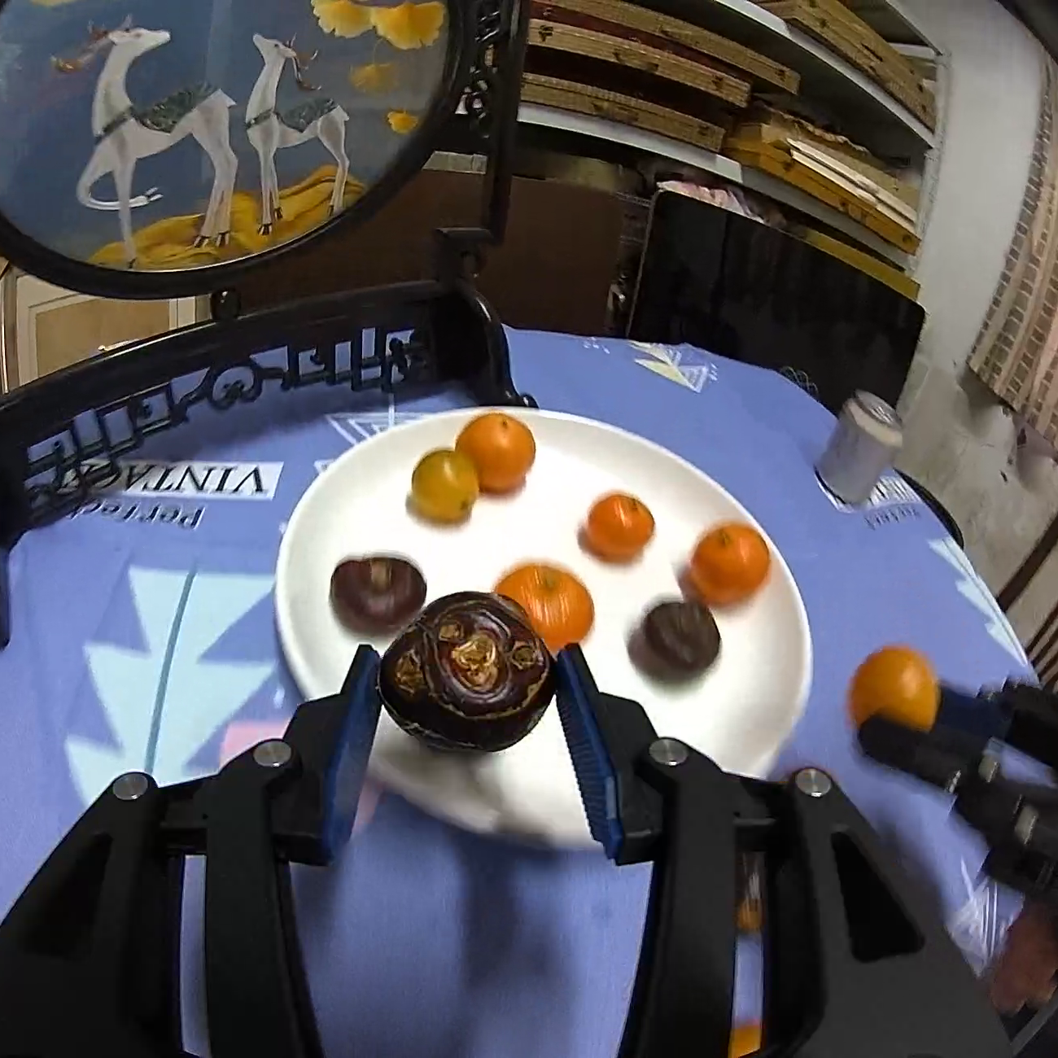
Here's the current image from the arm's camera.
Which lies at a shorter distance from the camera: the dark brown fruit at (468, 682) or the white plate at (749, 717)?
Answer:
The dark brown fruit
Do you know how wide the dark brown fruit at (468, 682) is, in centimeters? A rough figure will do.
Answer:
4 cm
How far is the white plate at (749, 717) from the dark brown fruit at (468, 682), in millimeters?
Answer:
152 mm
